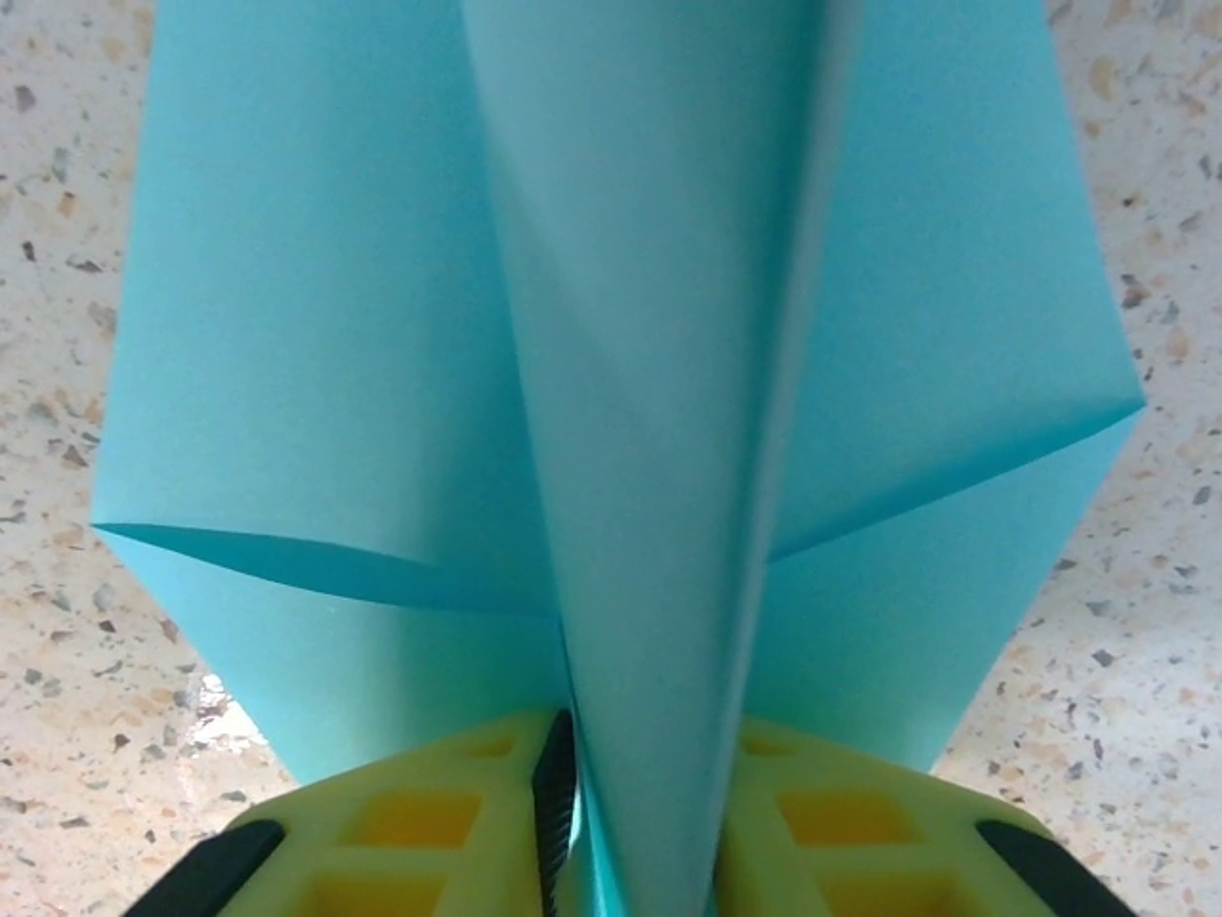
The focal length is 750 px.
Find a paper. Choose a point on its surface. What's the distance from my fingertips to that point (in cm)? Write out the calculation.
Where the fingertips would meet: at (624, 744), depth ≈ 9.3 cm
Paper: at (482, 402), depth ≈ 7.8 cm
Forward = object depth - fingertip depth = 7.8 - 9.3 = -1.5 cm
Right of the fingertips ≈ -1.5 cm
Down from the fingertips ≈ -4.1 cm
Total distance = √(forward² + right² + down²) = √((-1.5)² + (-1.5)² + (-4.1)²) = 4.6 cm
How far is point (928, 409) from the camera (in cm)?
7.7
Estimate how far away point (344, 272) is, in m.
0.074
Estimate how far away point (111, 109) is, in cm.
7.1
